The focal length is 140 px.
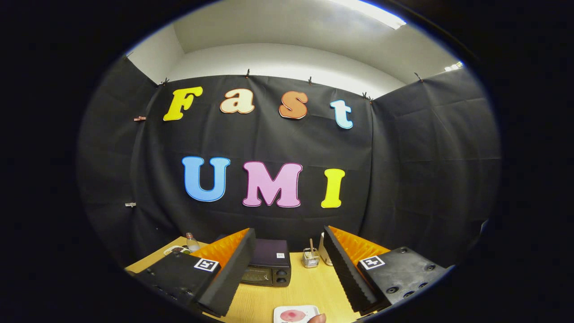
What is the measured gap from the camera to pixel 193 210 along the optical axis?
0.75 meters

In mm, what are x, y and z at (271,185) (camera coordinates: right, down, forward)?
(-118, 153, 854)

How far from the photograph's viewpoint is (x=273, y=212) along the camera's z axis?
2.773 ft

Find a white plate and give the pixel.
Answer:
(295, 313)

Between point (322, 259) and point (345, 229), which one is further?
point (345, 229)

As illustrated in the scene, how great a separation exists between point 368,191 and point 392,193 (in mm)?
196

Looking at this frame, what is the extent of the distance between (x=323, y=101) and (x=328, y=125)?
0.743ft

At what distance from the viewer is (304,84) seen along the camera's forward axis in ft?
3.05

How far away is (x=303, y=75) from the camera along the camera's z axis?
0.96 metres

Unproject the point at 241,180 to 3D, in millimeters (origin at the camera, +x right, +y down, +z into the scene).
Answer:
(-294, 115, 824)

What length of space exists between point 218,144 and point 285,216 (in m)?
0.67

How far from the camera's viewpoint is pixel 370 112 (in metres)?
1.05

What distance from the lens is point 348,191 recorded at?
0.95 meters

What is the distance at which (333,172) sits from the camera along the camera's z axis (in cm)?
93.8

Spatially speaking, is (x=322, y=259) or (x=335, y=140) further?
(x=335, y=140)

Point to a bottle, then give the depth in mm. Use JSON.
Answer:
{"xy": [192, 242], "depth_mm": 474}

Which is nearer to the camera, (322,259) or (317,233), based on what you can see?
(322,259)

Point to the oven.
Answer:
(268, 264)

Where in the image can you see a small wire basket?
(310, 259)

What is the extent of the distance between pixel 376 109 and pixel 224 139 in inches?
48.94

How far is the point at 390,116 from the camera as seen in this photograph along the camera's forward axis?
89.8 cm

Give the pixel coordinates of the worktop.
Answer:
(310, 287)
